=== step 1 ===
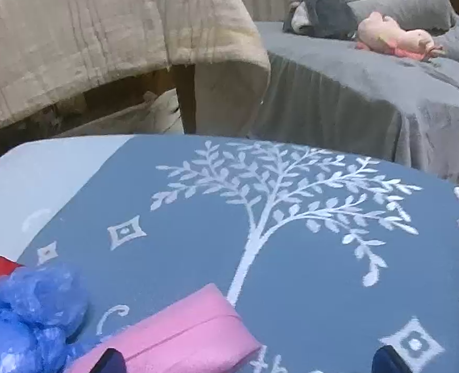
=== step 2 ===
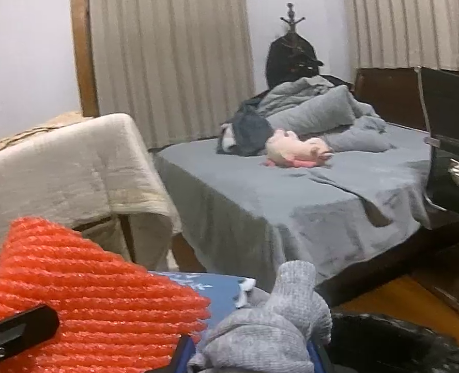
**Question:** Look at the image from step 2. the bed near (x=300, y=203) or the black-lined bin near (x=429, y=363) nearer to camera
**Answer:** black-lined bin

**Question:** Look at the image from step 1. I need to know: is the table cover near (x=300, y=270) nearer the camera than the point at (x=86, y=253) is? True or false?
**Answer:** True

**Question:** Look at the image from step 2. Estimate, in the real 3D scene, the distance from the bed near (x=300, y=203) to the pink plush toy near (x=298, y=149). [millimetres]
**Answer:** 404

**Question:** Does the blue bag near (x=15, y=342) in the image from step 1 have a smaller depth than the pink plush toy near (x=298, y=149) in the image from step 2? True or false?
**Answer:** True

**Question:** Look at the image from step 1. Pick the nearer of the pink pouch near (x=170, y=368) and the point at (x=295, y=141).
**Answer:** pink pouch near (x=170, y=368)

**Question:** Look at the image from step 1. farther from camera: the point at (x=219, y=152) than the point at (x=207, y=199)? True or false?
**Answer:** True

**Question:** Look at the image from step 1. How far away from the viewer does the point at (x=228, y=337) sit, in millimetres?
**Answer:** 119

